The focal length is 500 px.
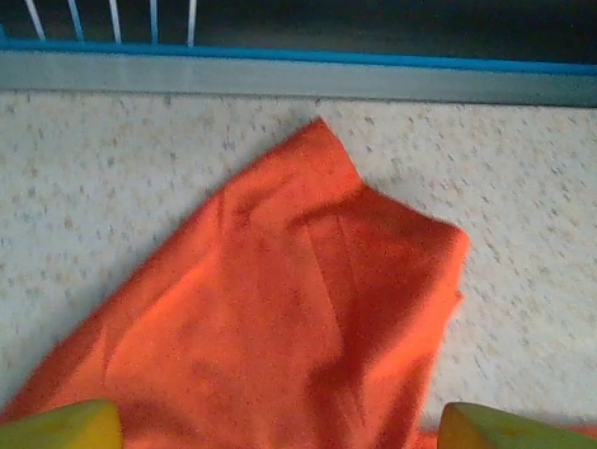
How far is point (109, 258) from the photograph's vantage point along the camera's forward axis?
0.702 ft

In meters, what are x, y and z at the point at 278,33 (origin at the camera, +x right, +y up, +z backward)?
(-0.011, 0.101, -0.265)

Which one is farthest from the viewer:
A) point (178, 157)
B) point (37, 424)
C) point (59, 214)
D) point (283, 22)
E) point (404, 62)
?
point (404, 62)

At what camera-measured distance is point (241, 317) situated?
8.66 inches

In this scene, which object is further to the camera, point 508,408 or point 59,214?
point 508,408

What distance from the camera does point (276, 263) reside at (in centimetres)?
23.0

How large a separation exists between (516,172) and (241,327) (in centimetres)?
17.6

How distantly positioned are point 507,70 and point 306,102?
0.436 feet

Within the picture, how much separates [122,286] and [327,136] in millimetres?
119

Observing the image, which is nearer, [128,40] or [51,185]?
[51,185]

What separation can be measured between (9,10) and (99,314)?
146mm

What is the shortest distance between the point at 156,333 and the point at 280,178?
0.092 m

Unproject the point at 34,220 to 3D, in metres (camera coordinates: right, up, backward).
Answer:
(-0.116, 0.002, -0.210)

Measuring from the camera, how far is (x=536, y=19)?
28.4 cm

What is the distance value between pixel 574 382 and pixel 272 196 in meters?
0.181

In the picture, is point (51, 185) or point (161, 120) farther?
point (161, 120)

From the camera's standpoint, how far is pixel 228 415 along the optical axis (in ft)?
0.677

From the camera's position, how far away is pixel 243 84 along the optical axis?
25.7 cm

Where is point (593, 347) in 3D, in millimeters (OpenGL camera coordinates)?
(155, -65, -264)

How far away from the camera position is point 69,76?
23.4cm

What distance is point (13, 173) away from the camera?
0.700 ft

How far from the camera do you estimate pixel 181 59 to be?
25.4 centimetres

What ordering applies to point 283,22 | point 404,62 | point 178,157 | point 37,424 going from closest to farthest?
point 37,424, point 178,157, point 283,22, point 404,62
